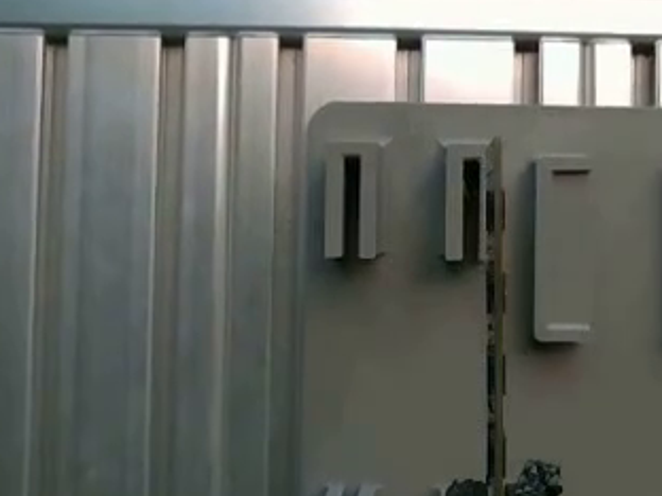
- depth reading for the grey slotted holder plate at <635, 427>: 27.0 cm
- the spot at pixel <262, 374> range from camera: 28.6 cm
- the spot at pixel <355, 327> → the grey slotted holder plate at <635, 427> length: 9.7 cm
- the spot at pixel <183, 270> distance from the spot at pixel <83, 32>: 8.6 cm
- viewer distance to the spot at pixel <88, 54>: 28.6 cm
